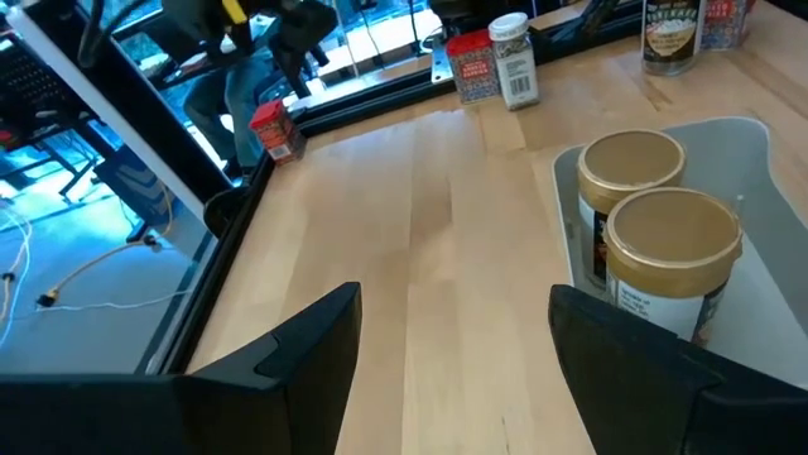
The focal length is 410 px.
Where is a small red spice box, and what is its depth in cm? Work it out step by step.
Pixel: (275, 130)
Edge pixels: (261, 107), (294, 159)
Size in the image = √((294 - 261)² + (159 - 107)²) = 62 px
True size ≈ 9.3 cm
Depth = focal length · true size / size in the image = 410 · 9.3 / 62 = 61.5 cm
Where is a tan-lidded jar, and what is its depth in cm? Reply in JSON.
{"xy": [674, 234], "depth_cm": 20.1}
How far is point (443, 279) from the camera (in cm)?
37.8
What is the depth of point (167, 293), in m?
2.083
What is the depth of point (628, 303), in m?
0.226
